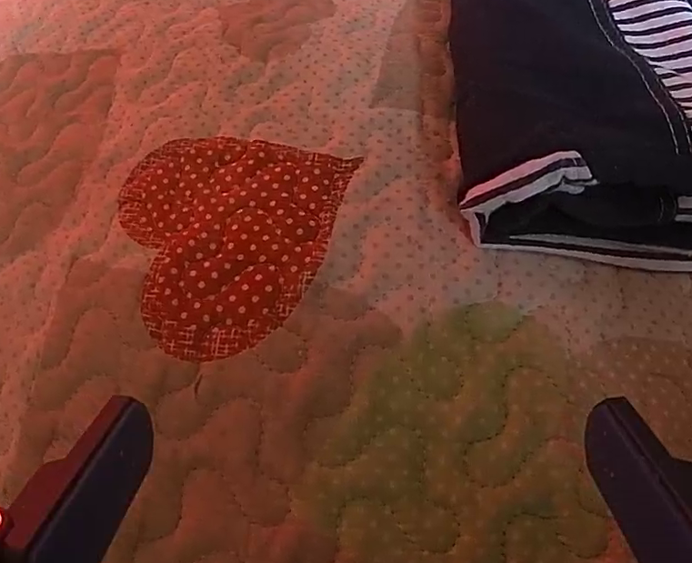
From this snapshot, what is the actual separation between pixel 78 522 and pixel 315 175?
0.151 meters

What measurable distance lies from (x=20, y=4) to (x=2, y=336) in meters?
0.225

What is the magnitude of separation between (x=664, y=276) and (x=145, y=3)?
28.5cm

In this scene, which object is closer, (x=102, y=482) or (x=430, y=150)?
(x=102, y=482)

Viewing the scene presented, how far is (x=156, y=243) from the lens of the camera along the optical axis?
19.0 centimetres

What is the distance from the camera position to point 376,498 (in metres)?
0.148

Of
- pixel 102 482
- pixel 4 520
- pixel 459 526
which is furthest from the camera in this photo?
pixel 459 526

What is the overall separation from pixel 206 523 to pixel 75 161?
0.502 feet

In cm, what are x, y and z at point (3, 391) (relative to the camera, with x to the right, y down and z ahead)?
(-11.5, 3.9, 16.1)

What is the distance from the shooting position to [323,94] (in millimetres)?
224

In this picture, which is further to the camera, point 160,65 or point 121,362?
point 160,65

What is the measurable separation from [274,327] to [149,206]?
7.0 centimetres

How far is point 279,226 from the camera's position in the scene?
19.2 cm

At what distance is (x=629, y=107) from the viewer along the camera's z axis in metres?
0.153

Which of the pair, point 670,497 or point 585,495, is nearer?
point 670,497

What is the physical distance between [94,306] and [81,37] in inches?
6.41

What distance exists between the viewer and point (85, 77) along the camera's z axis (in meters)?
0.236

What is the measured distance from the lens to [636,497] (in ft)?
0.284

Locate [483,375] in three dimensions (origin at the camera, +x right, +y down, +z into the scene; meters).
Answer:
(0.041, 0.029, 0.165)

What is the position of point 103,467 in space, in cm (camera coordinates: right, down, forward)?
(-4.5, 3.4, 9.2)

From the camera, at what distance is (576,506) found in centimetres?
14.4

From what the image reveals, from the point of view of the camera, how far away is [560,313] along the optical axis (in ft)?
0.572

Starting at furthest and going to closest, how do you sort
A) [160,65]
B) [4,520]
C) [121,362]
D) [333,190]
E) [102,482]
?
[160,65] → [333,190] → [121,362] → [102,482] → [4,520]
